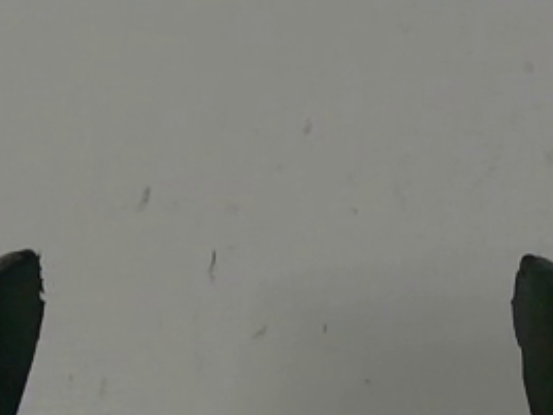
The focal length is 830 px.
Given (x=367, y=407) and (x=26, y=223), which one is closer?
(x=367, y=407)

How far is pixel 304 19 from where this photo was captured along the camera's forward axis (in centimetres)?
32.2

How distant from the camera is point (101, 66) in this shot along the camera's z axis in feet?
1.05

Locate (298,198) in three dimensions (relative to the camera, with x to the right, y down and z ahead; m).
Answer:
(0.008, -0.003, 0.283)

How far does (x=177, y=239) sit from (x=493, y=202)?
0.352ft

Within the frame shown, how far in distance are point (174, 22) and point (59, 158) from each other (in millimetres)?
73

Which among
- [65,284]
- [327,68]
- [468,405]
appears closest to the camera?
[468,405]

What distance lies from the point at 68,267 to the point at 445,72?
15.2 cm

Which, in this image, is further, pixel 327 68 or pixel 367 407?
pixel 327 68

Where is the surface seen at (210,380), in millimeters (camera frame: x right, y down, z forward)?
(-20, 53, 255)

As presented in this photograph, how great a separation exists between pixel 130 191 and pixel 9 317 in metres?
0.16

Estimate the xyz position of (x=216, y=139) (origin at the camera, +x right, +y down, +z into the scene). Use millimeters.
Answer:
(-21, -25, 298)

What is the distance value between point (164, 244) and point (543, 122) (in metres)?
0.14

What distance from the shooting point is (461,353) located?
9.89 inches

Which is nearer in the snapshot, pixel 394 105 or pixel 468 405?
pixel 468 405

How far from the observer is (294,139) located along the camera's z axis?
0.29 m

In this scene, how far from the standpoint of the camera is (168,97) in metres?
0.31

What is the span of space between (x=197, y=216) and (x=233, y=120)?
41 mm

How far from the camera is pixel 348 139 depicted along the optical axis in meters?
0.29

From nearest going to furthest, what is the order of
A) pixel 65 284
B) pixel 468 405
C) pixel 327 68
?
pixel 468 405
pixel 65 284
pixel 327 68

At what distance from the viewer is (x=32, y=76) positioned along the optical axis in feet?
1.05

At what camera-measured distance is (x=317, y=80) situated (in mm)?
307

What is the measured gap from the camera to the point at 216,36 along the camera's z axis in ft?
1.06
